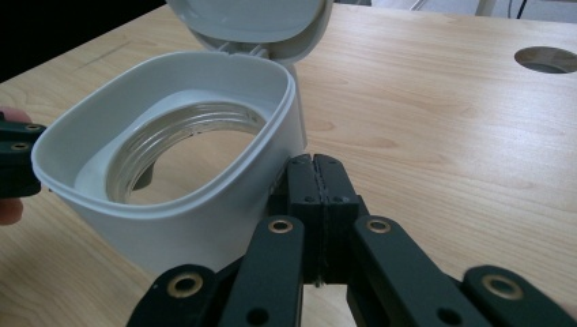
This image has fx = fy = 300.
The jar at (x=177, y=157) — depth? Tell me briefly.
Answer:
It's 23.4 cm away.
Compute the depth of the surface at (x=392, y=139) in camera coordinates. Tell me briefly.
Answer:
Its depth is about 21.8 cm.
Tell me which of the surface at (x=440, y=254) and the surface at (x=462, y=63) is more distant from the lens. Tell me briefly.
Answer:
The surface at (x=462, y=63) is further away.
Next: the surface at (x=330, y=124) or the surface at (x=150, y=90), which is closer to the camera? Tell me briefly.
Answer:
Closer: the surface at (x=150, y=90)
